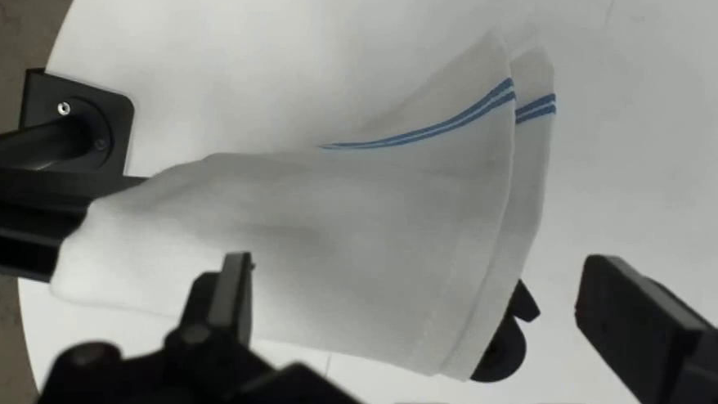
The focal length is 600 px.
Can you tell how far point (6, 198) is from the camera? around 221 millimetres
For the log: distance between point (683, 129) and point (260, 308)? around 351 millimetres
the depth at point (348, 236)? around 208 millimetres
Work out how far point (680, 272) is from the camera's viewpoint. around 453 millimetres
